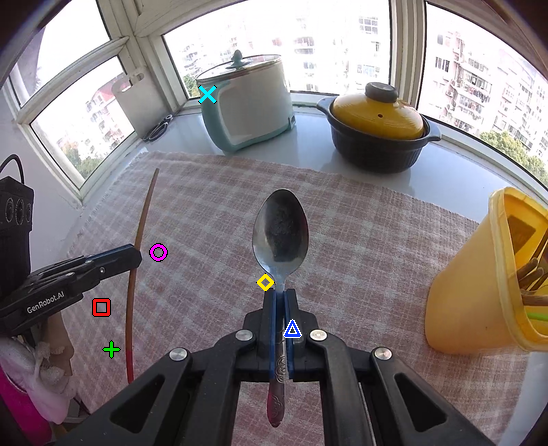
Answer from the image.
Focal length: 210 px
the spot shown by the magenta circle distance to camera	276 millimeters
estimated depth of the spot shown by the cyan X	255 millimeters
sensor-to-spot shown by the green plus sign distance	205 millimeters
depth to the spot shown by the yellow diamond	228 millimeters
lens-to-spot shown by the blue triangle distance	83 millimeters
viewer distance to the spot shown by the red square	243 millimeters
